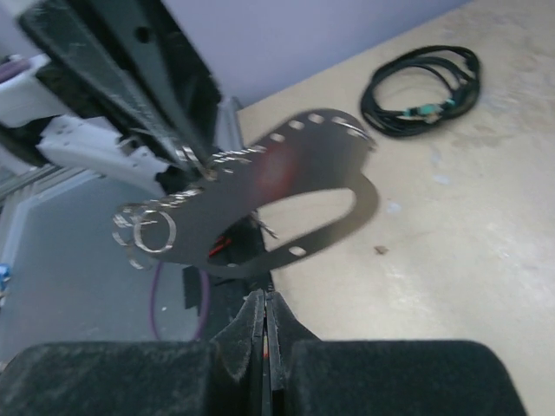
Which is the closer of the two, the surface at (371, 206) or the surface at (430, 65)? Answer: The surface at (371, 206)
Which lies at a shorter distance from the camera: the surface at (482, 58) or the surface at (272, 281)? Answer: The surface at (272, 281)
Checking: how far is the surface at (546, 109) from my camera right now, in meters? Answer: 0.486 meters
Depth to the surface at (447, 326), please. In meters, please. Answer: 0.391 meters
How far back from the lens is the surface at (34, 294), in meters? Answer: 0.651 meters
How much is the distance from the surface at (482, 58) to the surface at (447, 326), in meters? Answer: 0.417 meters
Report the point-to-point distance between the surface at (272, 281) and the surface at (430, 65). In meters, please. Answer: 0.422 meters
